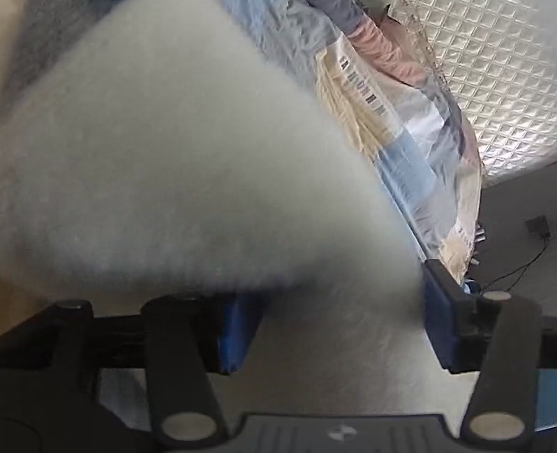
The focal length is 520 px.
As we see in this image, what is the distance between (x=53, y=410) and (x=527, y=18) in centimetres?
160.5

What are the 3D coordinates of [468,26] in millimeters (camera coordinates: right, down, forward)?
(543, -569, 1368)

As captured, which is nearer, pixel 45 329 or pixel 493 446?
pixel 493 446

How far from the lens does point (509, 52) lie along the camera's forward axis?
4.668 feet

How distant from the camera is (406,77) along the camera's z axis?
1.133m

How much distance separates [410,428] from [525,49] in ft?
5.353

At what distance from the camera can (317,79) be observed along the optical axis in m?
0.892

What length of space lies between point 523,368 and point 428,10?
146.0 cm

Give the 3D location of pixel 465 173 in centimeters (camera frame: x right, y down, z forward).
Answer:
(51.3, -14.1, 138.7)

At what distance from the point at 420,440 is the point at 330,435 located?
0.037 ft

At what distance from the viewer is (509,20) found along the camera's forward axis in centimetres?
134.2

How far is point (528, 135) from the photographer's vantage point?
1.652 metres

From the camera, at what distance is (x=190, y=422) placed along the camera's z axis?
6.8cm

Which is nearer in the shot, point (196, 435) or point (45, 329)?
point (196, 435)

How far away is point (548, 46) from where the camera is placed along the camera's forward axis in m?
1.400

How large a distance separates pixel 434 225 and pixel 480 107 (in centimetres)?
60.7

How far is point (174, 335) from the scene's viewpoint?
9.2cm

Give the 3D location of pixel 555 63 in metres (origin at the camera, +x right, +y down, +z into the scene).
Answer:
(0.873, -0.503, 1.445)

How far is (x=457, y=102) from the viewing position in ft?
5.130

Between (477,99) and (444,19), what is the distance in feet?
1.035
